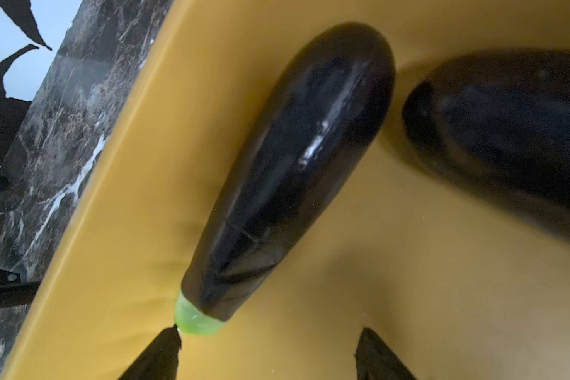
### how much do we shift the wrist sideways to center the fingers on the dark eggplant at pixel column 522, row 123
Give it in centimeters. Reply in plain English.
The sideways correction needed to align the end effector with the dark eggplant at pixel column 522, row 123 is 6.9 cm right.

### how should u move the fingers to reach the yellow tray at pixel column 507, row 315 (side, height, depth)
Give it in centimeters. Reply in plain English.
Relative to the gripper's fingertips, the yellow tray at pixel column 507, row 315 is positioned 8.4 cm right, 1.0 cm up and 0.0 cm forward.

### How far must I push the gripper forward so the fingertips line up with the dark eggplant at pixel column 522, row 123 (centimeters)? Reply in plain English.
The fingertips would draw level with the dark eggplant at pixel column 522, row 123 after a forward move of 0.8 cm.

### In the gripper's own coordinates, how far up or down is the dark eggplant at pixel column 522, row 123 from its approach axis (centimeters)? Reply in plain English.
Aligning the fingers with the dark eggplant at pixel column 522, row 123, as seen in the wrist camera, takes a vertical move of 7.1 cm up.

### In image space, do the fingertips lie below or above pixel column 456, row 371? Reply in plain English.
The fingertips appear above pixel column 456, row 371 in the picture.

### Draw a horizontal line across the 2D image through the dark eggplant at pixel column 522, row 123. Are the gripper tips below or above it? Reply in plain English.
In the 2D image, the gripper tips are below the dark eggplant at pixel column 522, row 123.

